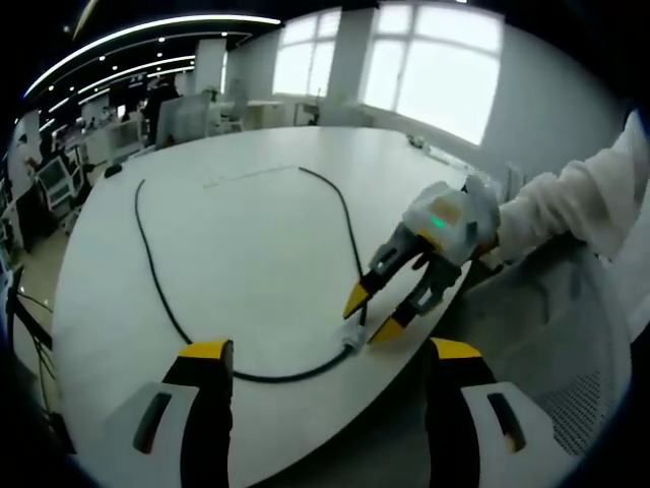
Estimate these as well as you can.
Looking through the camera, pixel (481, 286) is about 11.8 inches away.
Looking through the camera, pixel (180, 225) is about 14.0 inches away.
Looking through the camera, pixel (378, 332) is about 8.9 inches away.
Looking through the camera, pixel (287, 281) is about 12.0 inches away.
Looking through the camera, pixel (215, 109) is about 99.8 inches away.
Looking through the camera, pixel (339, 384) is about 7.9 inches away.
